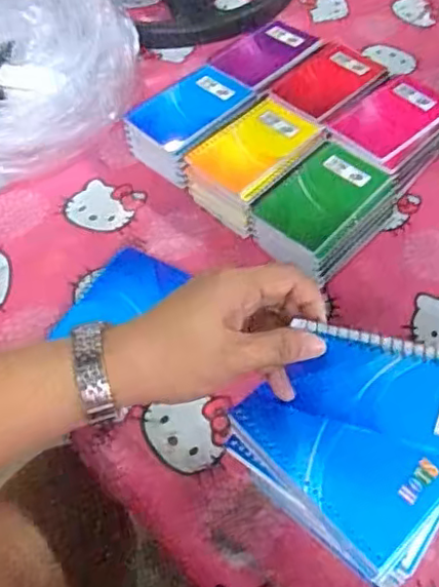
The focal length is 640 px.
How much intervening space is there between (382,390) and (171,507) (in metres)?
0.220

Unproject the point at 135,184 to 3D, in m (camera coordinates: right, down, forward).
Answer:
(-0.093, -0.124, 0.716)

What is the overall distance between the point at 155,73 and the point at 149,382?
589 mm

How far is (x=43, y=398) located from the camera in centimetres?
35.1

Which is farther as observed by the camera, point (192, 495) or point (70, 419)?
point (192, 495)

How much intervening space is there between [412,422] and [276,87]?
437 millimetres

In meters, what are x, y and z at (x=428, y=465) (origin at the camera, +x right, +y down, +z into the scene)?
(0.131, 0.106, 0.405)

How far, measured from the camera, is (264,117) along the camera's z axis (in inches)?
26.53

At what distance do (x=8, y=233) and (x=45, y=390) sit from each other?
1.227 feet

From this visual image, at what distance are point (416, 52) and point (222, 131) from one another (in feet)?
1.186

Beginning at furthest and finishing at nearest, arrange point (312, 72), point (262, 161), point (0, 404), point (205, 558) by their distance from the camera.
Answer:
point (312, 72)
point (262, 161)
point (205, 558)
point (0, 404)

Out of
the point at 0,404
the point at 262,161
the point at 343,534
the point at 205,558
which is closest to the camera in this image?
the point at 0,404

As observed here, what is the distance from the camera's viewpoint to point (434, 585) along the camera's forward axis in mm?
480

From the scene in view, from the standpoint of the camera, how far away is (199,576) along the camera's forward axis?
1.652 feet

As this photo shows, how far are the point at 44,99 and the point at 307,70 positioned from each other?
0.978 feet

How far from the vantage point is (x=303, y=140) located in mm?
660

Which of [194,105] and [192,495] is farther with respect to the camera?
[194,105]

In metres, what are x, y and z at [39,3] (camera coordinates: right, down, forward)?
(-0.210, -0.338, 0.728)

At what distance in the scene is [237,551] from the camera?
495 mm

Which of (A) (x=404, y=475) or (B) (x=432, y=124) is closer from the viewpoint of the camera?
(A) (x=404, y=475)

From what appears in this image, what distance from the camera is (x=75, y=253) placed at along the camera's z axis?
66.9 centimetres

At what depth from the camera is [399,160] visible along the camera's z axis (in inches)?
25.34

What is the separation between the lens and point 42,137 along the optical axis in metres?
0.687
